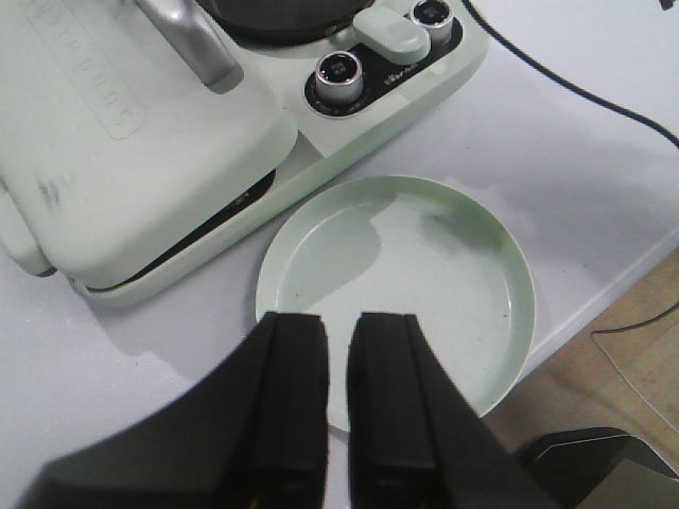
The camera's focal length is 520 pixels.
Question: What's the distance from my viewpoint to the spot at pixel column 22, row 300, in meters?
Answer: 0.381m or so.

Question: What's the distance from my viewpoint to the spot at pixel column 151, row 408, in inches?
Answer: It's roughly 13.5in from the lens.

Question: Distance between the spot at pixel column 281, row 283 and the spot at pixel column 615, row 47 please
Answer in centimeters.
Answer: Somewhere around 35.6cm.

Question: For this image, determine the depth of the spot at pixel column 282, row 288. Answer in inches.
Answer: Around 14.5in.

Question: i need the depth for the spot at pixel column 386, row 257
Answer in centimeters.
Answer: Approximately 37.6cm.

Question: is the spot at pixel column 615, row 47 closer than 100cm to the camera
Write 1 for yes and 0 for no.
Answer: 1

